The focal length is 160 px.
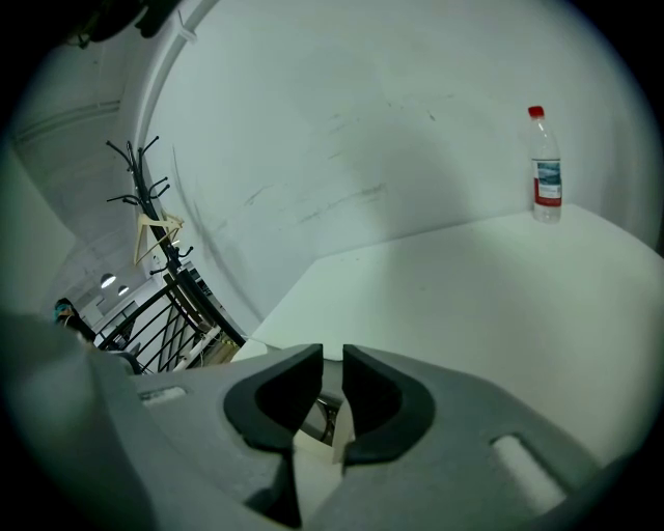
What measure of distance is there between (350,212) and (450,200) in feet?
0.849

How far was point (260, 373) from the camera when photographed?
0.061 metres

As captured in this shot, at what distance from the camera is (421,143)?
0.269 m

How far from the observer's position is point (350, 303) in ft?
0.856

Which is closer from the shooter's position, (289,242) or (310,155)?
(310,155)

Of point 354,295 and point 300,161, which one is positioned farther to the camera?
point 300,161

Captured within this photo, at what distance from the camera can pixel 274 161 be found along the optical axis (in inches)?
16.41

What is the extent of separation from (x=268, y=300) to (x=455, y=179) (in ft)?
2.985

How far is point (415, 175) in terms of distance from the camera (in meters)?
0.311

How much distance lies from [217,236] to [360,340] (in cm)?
87.4

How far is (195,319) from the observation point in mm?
2208

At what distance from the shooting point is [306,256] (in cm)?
55.3

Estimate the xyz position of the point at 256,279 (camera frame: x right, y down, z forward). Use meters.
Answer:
(-0.378, 0.075, 0.753)

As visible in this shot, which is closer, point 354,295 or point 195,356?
point 354,295

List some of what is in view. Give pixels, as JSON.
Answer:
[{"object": "case", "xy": [317, 419]}]

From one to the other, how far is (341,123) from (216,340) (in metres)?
2.931

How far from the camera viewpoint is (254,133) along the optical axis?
15.12 inches

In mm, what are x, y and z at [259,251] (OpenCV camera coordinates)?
(-305, -57, 638)
